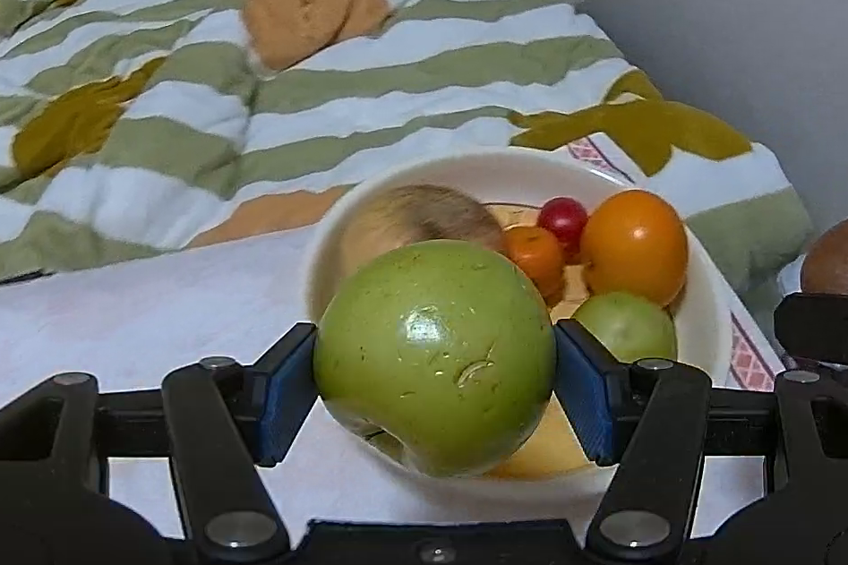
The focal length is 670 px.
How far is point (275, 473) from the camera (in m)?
0.25
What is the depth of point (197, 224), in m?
0.60
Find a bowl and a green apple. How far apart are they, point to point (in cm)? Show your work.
Bowl: pixel (511, 181), depth ≈ 36.6 cm
Green apple: pixel (432, 363), depth ≈ 12.1 cm
Offset across the image ≈ 5.4 cm
Depth offset = 36.6 − 12.1 = 24.5 cm
Total distance = √(offset across the image² + depth offset²) = √(5.4² + 24.5²) = 25.1 cm
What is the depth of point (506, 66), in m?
0.81
